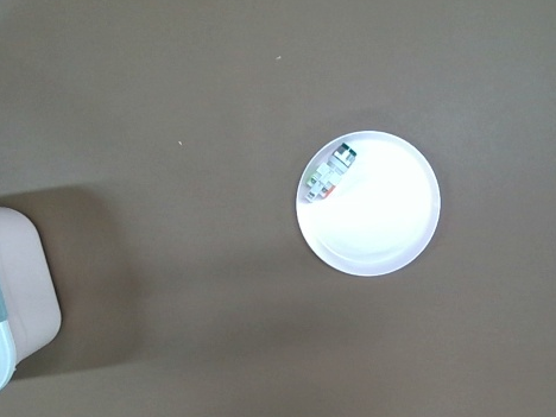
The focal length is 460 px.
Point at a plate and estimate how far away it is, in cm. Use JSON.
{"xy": [376, 223], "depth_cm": 60.5}
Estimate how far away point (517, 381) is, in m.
0.642
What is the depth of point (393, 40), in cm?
56.6
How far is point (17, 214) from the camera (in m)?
0.593
